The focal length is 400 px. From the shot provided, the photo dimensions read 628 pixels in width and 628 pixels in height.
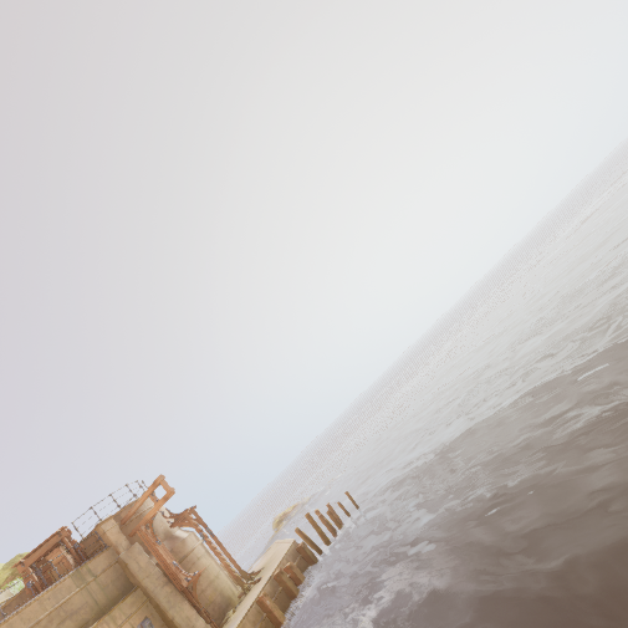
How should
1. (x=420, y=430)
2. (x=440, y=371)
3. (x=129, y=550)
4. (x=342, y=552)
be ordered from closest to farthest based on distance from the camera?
(x=129, y=550) < (x=342, y=552) < (x=420, y=430) < (x=440, y=371)

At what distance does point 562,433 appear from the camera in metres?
13.8

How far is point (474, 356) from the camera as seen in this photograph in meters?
43.8

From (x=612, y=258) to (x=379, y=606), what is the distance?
29.6 metres

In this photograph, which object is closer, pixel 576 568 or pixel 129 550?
pixel 576 568

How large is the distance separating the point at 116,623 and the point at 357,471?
2950 cm

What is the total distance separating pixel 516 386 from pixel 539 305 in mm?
19355

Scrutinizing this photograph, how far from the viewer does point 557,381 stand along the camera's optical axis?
60.0 feet

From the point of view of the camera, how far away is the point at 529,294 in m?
51.0

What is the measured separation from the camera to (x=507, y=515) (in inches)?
470

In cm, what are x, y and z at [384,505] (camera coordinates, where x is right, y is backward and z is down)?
(404, -2271, 1123)

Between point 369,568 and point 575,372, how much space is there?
39.4 feet

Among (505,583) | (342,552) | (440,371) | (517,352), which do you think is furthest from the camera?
(440,371)

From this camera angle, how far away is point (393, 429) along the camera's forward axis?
4557 cm

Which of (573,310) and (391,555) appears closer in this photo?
(391,555)

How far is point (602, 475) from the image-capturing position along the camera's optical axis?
33.7ft

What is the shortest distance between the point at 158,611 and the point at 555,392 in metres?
19.1

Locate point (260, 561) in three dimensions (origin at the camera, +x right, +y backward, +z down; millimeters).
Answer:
(-3345, -23309, 15400)

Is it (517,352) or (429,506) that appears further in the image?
(517,352)

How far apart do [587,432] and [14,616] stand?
783 inches

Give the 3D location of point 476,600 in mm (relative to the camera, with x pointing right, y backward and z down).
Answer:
(3932, -9535, 7009)

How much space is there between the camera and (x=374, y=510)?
23.4m

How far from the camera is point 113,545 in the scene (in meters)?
16.3
